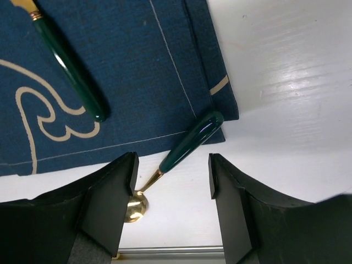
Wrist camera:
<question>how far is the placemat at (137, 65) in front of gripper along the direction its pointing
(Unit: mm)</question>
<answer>52 millimeters</answer>
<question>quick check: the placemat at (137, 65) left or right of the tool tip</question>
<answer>left</answer>
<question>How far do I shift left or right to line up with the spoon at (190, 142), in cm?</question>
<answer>right: 1.3 centimeters</answer>
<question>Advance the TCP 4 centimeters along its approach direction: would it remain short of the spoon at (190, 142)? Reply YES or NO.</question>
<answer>NO</answer>
